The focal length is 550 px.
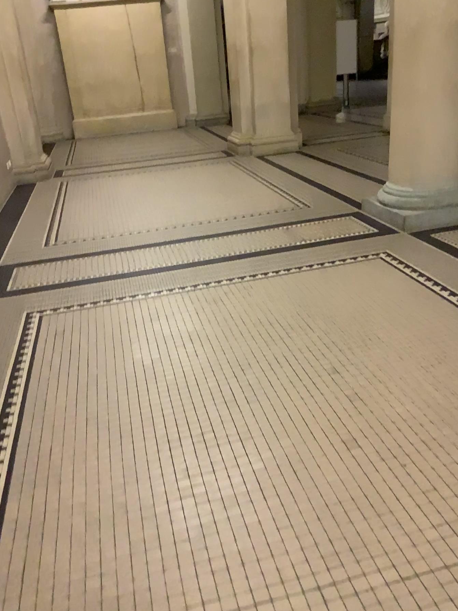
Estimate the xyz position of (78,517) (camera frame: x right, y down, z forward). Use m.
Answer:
(-0.49, 0.69, 1.80)

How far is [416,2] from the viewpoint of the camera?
3.71 m

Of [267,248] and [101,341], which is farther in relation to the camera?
[267,248]

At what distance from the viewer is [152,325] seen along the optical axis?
3102 millimetres

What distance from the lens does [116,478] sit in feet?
6.40

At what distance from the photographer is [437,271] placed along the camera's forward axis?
3.39 meters

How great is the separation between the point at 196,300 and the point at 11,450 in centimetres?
151

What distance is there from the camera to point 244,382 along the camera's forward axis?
246 centimetres

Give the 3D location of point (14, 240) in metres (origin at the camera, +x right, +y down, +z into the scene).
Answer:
(-1.86, -0.56, 4.71)

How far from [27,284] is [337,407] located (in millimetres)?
2528

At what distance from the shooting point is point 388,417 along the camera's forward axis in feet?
6.99

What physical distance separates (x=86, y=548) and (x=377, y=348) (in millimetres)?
1578

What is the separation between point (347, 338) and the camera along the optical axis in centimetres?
274

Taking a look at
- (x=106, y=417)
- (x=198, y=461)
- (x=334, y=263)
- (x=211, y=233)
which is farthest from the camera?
(x=211, y=233)

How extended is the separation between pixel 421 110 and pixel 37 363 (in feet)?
10.4

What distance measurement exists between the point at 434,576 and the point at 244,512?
0.57m

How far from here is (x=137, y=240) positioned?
4455 mm

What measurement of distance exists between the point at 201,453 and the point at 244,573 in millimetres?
540

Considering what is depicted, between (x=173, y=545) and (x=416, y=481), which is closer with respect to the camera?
(x=173, y=545)

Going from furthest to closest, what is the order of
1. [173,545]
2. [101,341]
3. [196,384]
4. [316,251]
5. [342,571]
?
[316,251]
[101,341]
[196,384]
[173,545]
[342,571]

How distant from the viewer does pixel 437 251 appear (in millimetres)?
3710

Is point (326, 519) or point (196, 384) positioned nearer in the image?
point (326, 519)

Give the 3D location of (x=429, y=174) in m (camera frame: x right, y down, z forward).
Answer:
(1.53, -1.01, 4.16)
